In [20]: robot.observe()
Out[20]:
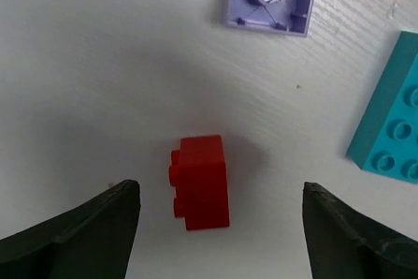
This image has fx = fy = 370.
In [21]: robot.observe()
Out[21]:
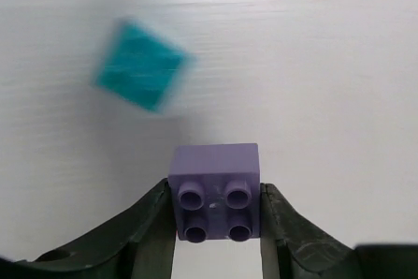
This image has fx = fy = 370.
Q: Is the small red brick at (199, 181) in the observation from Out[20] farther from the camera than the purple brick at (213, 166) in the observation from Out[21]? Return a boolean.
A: true
